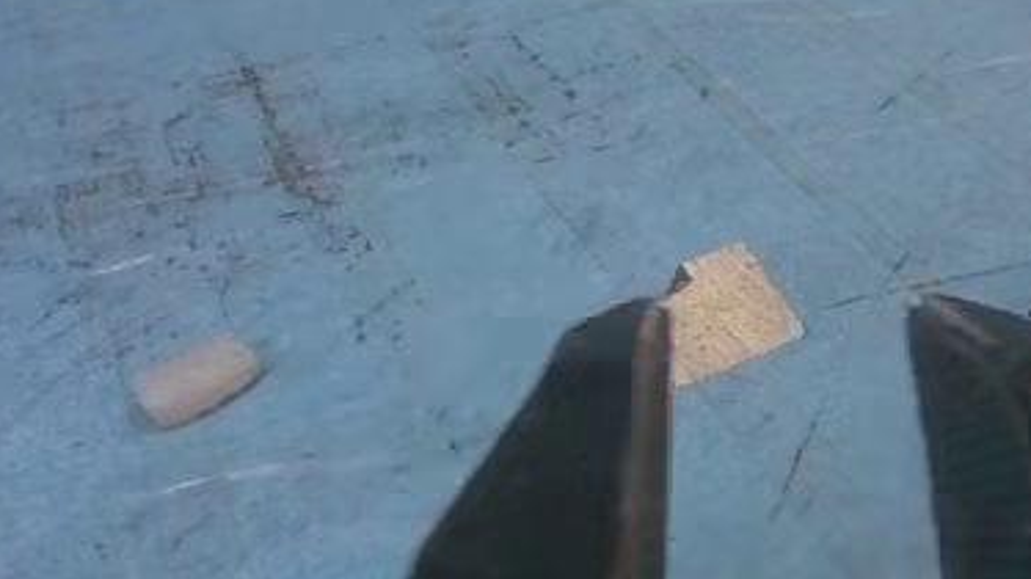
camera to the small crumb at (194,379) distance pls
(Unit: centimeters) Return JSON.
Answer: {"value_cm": 16.3}
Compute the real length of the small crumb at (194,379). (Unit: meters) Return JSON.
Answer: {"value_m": 0.019}
